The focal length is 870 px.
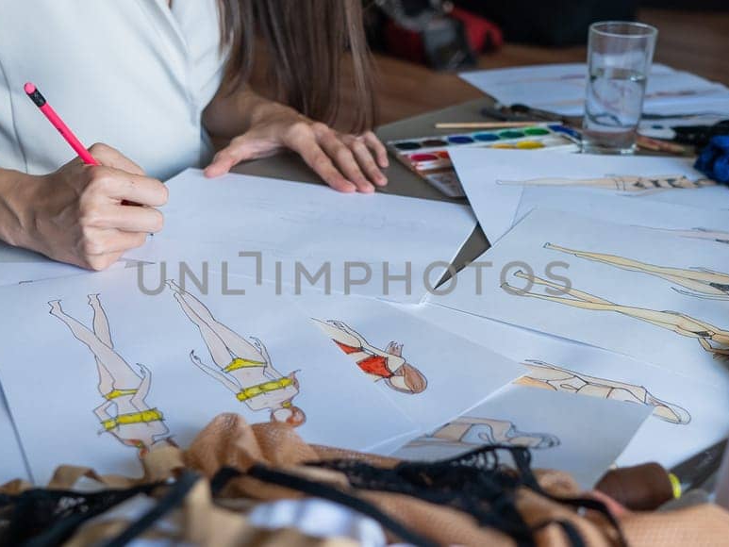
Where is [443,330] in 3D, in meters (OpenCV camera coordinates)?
(0.06, 0.04, 0.69)

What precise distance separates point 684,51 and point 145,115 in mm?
3530

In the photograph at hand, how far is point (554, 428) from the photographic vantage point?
572 millimetres

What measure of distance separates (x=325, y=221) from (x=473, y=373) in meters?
0.31

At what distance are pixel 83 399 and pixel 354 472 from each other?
0.77 ft

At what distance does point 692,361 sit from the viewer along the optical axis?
65 cm

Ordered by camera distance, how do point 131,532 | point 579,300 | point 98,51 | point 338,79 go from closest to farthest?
point 131,532, point 579,300, point 98,51, point 338,79

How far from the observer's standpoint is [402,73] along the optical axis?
3692 millimetres

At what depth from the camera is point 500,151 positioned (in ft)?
3.49

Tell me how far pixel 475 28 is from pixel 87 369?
3535mm

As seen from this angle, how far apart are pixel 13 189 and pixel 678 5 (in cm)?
479

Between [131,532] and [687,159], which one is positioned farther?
[687,159]

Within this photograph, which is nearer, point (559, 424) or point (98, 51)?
point (559, 424)

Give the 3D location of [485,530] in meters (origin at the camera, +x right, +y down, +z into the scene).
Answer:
(0.05, 0.12, 0.40)

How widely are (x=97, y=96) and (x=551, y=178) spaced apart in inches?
21.2

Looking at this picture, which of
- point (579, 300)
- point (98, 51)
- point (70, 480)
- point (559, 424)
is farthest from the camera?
point (98, 51)

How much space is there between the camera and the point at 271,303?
72cm

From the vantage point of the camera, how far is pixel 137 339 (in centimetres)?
67

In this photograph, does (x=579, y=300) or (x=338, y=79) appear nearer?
(x=579, y=300)

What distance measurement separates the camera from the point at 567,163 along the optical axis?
1.04 m

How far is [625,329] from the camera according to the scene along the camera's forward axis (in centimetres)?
69

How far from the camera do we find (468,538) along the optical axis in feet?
1.29

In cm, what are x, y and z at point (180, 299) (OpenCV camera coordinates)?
(-15, 2, 73)
